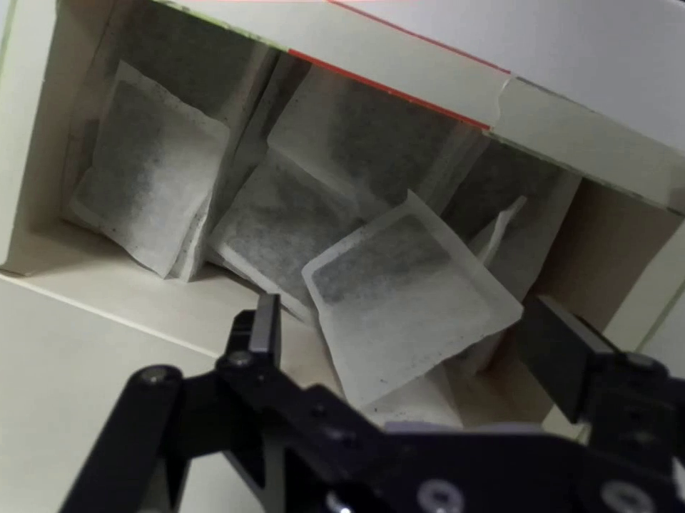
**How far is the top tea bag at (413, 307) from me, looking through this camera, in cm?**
20.1 centimetres

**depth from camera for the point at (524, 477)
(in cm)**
9.1 centimetres

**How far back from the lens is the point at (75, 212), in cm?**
23.4 centimetres

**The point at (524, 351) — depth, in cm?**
16.6 centimetres

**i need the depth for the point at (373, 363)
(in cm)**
19.4 centimetres

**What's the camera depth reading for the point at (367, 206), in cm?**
23.8 centimetres

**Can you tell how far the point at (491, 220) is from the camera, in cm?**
25.7 centimetres

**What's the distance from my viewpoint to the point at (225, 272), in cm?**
26.6 centimetres

